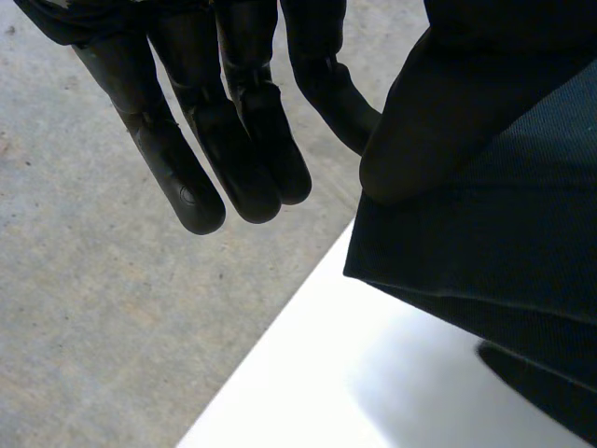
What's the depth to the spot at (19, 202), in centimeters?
It's about 44.4 cm away.

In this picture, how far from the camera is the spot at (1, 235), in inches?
Somewhere near 17.3 in.

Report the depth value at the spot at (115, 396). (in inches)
The camera is 18.8 in from the spot at (115, 396).

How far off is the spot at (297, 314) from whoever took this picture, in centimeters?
That's 46.9 cm.

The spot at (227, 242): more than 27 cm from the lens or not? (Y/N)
Y.

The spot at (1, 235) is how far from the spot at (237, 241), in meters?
I'd say 0.285 m.

